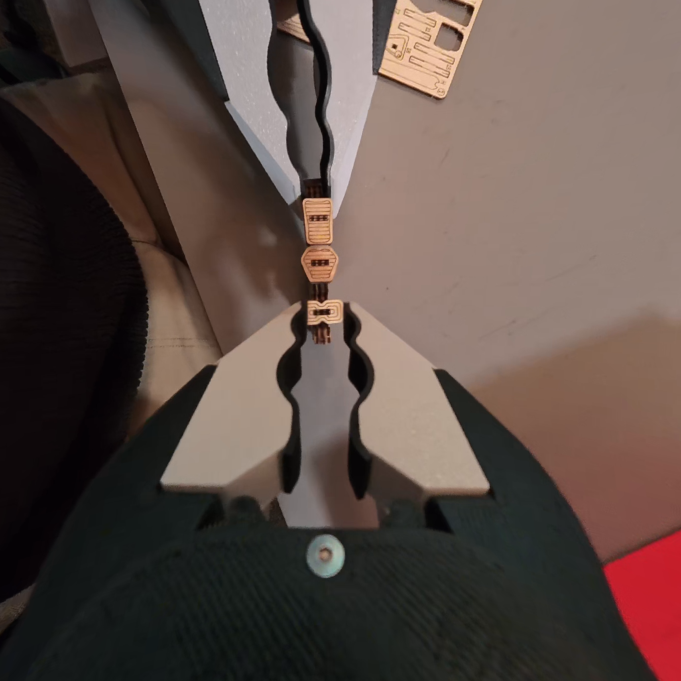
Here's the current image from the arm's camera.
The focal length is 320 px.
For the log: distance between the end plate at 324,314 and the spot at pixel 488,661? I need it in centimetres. Approx. 14.1 centimetres.
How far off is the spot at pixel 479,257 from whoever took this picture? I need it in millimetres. Approx. 215 millimetres.
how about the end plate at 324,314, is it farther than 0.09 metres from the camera Yes.
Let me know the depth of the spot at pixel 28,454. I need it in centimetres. Approx. 17.7 centimetres.
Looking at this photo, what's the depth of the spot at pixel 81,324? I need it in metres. Approx. 0.193 metres.
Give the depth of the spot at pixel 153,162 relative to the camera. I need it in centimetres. Approx. 19.2 centimetres.
